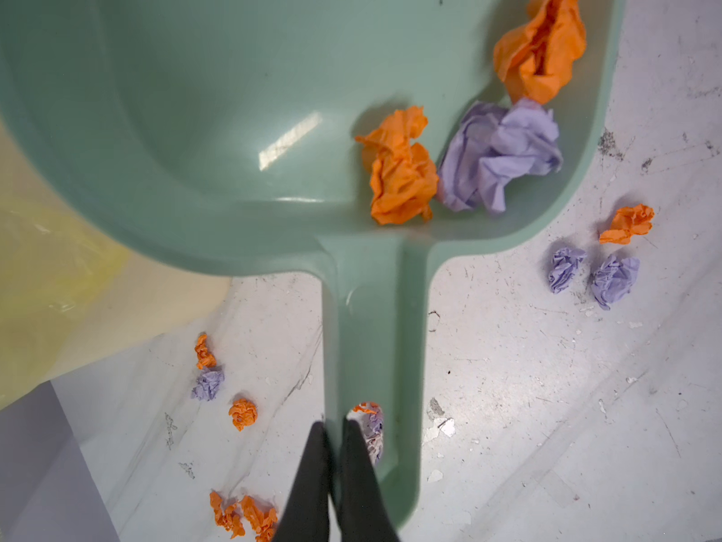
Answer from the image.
Tell which is farther away: the spot at pixel column 605, row 204 or the spot at pixel column 301, row 350. The spot at pixel column 301, row 350
Camera distance of the spot at pixel column 50, row 508, in inches? 16.3 inches
Find the real distance, not the image one, between the spot at pixel column 50, row 508 and the spot at pixel column 605, row 204. In inches, please. 30.8 inches
Next: the spot at pixel column 43, row 349 or the spot at pixel column 436, row 380, which is closer to the camera? The spot at pixel column 43, row 349
In the actual world, the spot at pixel column 43, row 349 is how far from the spot at pixel column 301, row 350, in inches? 9.0 inches
Find the real distance, not the image one, between the spot at pixel column 436, row 380 and the spot at pixel column 620, row 200. In inches, please. 8.9 inches
At what distance from the camera does the spot at pixel column 561, row 395 appear, in inches? 12.1 inches
Depth estimate for the spot at pixel column 620, row 200, please. In inches, please. 11.4 inches
